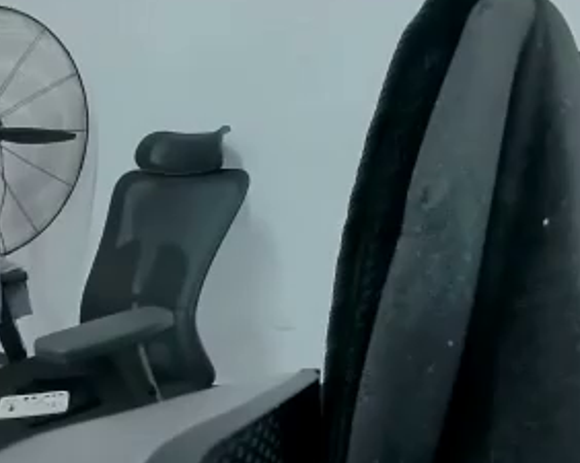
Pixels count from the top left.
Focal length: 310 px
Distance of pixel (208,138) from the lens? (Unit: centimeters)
97.7 cm
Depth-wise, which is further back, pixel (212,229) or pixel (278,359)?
Pixel (278,359)
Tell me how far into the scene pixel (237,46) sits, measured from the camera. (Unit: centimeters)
104.1 cm
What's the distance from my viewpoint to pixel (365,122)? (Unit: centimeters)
100.7 cm
